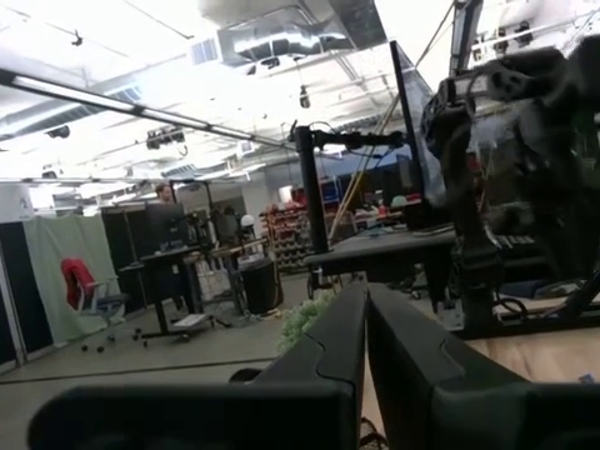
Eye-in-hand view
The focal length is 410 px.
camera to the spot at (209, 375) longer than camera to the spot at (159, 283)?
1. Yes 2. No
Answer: 2
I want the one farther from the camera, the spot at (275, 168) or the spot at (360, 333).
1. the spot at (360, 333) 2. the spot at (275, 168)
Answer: 2
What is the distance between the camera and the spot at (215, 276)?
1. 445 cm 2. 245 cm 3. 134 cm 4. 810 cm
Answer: 1
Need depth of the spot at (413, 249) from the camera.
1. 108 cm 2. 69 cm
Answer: 1
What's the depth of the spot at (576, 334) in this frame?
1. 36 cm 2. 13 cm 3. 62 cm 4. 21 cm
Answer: 3
